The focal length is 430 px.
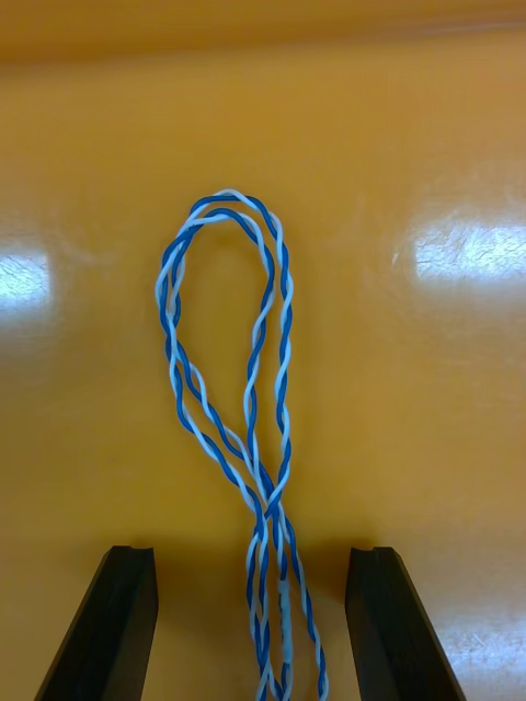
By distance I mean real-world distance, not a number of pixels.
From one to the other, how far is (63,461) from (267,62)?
4.01 inches

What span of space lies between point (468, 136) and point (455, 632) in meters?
0.12

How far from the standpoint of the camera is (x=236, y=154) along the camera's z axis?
9.5 cm

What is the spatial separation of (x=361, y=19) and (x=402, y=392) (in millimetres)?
82

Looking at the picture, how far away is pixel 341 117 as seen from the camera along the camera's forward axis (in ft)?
0.31

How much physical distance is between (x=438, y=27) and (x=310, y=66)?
2.9 centimetres

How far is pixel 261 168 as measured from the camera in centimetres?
9.5

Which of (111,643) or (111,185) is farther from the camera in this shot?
(111,185)

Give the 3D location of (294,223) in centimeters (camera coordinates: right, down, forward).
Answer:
(0.9, -2.8, 9.6)

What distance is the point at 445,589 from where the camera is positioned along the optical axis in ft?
0.34

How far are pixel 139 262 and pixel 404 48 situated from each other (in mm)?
74

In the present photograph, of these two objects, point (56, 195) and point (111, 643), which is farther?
point (56, 195)

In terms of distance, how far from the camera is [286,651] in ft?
0.34

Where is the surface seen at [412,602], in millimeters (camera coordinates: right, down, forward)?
(31, 49, 82)

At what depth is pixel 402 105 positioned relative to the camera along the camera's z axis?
0.308 feet

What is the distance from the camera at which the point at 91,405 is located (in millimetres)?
101

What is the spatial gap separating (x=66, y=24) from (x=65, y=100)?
1.5 centimetres

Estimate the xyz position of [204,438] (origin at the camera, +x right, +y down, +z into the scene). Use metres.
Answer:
(-0.011, 0.019, 0.095)

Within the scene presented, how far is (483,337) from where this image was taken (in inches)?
3.89

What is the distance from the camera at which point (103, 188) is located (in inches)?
3.77
